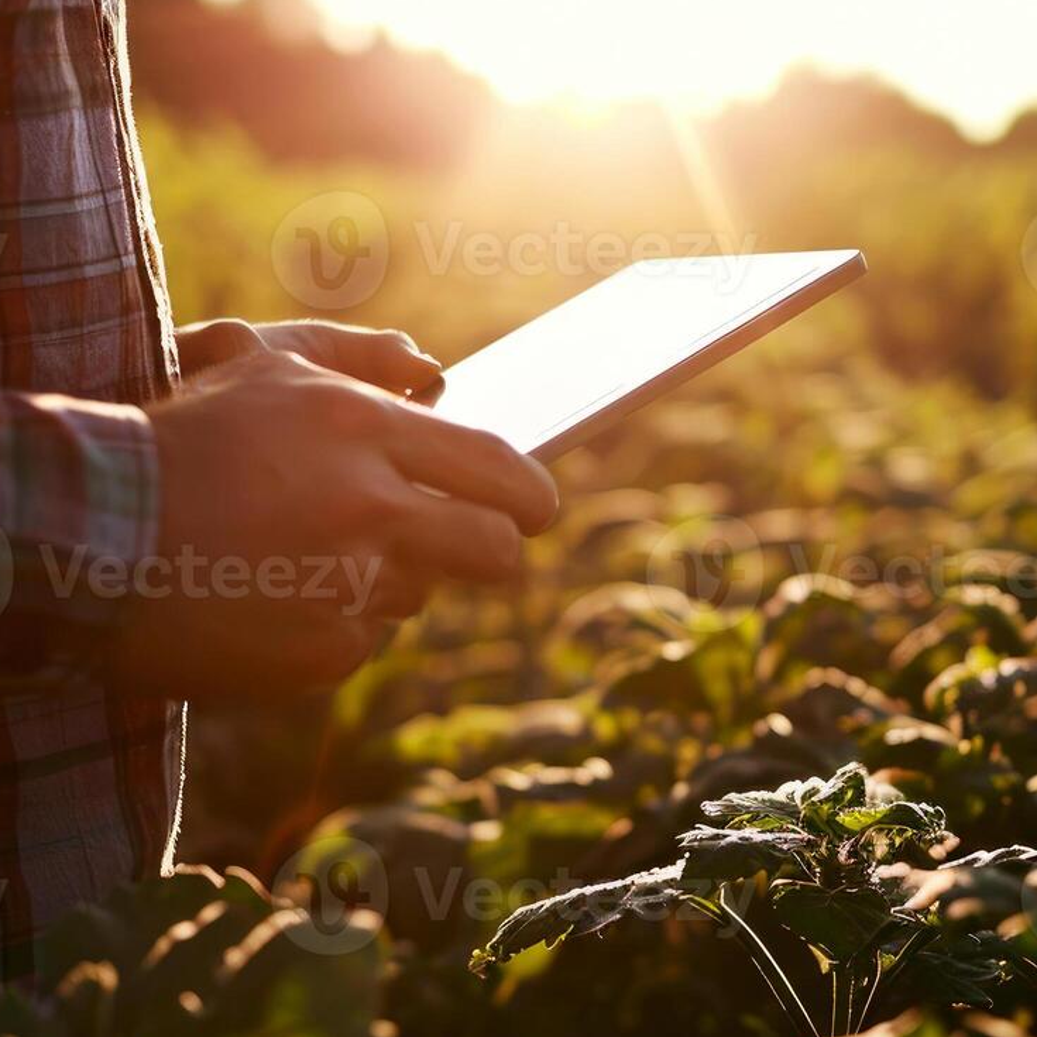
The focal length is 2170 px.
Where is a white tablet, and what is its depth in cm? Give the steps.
Pixel: (631, 344)
Edges: (440, 415), (855, 253)
Size in pixels = √((855 − 440)² + (415 − 253)²) = 445 px
True size ≈ 17.2 cm
Distance = focal length × true size / size in pixels = 2170 × 17.2 / 445 = 83.9 cm
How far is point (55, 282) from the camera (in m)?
0.74
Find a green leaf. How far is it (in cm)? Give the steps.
Pixel: (581, 914)
Edges: (471, 955), (679, 881)
Size in pixels = √((679 − 471)² + (955 − 881)²) = 221 px
True size ≈ 7.8 cm
Distance = focal length × true size / size in pixels = 2170 × 7.8 / 221 = 76.6 cm
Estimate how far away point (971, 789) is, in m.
0.96
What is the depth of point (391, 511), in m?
0.66
